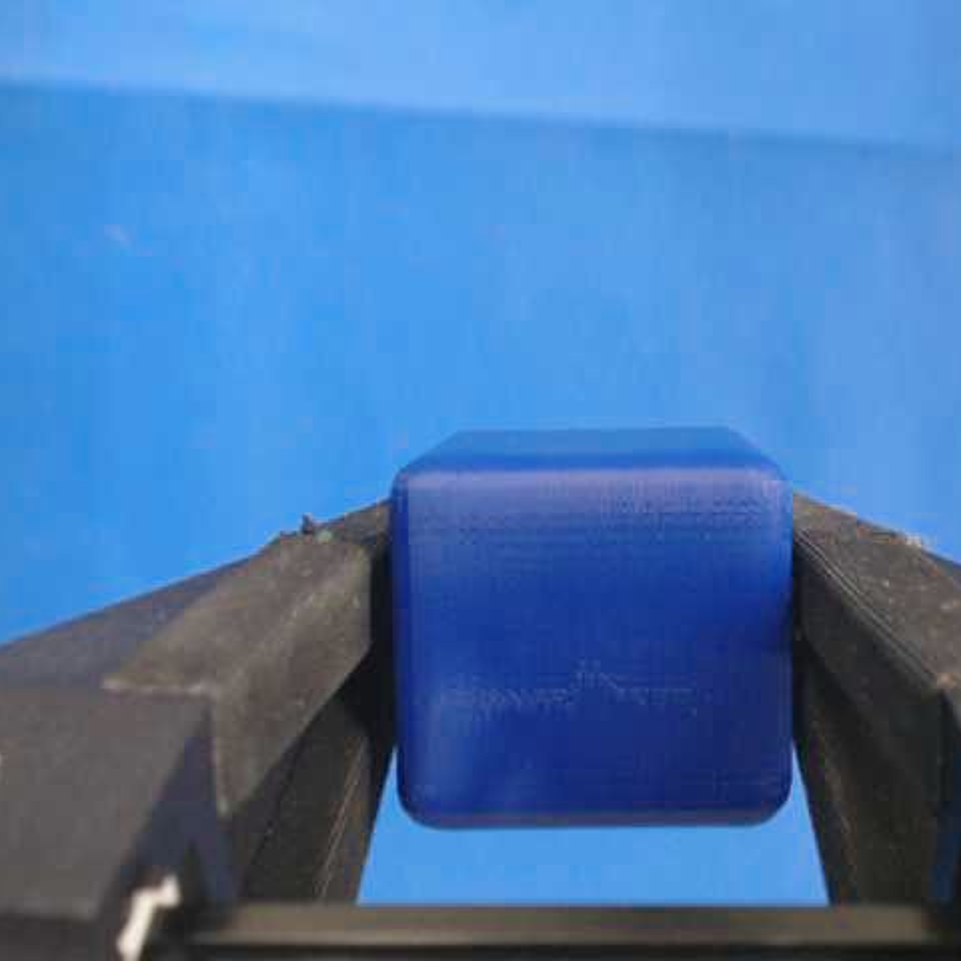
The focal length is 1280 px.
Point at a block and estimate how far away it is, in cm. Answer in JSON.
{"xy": [591, 627], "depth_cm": 12.9}
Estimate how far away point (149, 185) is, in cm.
34.5
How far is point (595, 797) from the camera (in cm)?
13.0
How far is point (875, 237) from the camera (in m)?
0.356
